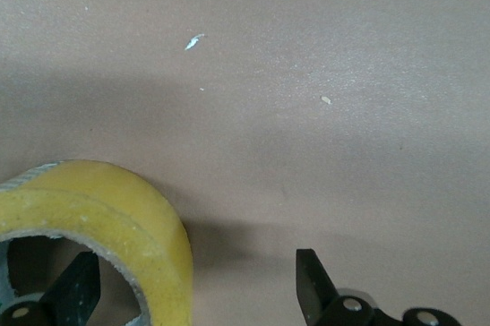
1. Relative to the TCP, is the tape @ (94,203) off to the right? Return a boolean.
False
